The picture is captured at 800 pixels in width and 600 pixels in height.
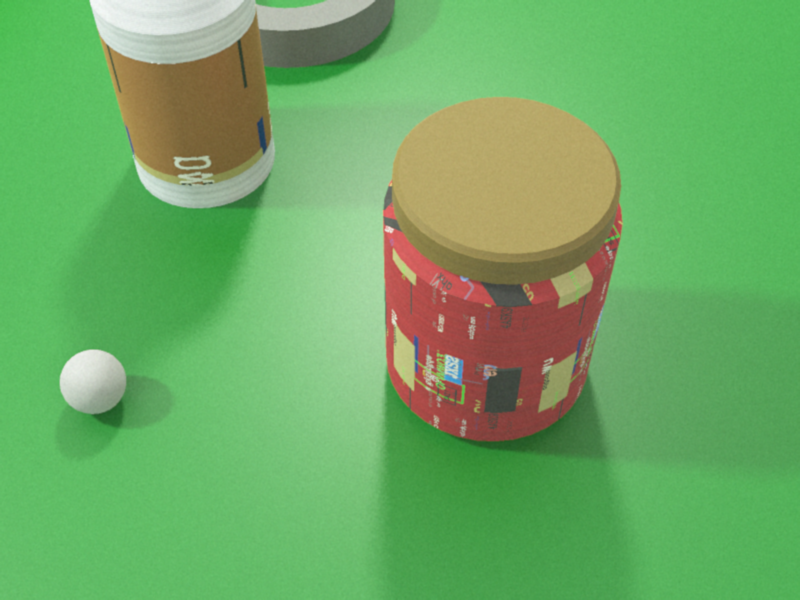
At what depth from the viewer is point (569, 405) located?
0.420 meters

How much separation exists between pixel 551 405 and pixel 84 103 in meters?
0.291

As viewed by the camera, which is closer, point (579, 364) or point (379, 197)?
point (579, 364)

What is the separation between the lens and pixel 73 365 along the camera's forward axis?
41.5 cm

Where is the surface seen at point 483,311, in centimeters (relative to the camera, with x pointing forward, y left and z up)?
(35.0, -2.7, -0.4)

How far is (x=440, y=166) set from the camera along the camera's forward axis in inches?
14.04

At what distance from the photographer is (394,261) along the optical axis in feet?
1.199

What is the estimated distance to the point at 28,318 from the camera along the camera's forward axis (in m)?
0.459

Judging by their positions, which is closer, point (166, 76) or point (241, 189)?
point (166, 76)

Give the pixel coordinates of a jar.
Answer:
(497, 264)

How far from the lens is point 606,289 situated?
37.8 cm

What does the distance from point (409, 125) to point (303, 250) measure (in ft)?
0.309

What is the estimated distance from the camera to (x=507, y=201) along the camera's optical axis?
34.7 cm

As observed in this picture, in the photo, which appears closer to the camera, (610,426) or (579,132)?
(579,132)

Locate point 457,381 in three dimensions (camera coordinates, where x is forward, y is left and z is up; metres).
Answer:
(0.386, -0.021, -0.029)

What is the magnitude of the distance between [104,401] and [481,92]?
0.250 m

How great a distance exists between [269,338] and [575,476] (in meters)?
0.139

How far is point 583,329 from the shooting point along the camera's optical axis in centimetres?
37.7
